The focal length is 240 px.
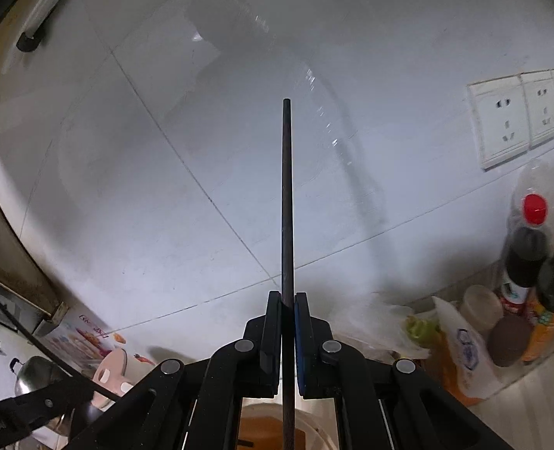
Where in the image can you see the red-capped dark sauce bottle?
[527, 253]

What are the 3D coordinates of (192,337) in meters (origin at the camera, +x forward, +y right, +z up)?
(0.343, -0.140, -0.181)

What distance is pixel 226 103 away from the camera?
0.552ft

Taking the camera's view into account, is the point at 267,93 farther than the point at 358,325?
No

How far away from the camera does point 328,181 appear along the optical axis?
0.650 ft

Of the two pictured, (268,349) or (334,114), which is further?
(334,114)

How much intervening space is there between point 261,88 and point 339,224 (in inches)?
5.47

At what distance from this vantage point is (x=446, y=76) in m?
0.135

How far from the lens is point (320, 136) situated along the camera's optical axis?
0.179 metres

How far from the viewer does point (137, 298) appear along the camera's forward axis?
302mm

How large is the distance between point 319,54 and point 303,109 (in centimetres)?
4.7

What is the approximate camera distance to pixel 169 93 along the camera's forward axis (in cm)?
16.3

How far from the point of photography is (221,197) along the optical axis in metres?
0.212

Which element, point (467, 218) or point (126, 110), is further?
point (467, 218)

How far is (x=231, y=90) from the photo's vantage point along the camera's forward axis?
0.163m

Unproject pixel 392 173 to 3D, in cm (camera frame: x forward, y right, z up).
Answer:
(18.9, 10.0, 4.6)

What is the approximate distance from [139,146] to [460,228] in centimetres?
34.1

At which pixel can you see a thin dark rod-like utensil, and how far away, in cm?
(287, 191), 12.9 cm

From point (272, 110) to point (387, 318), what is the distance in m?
0.220
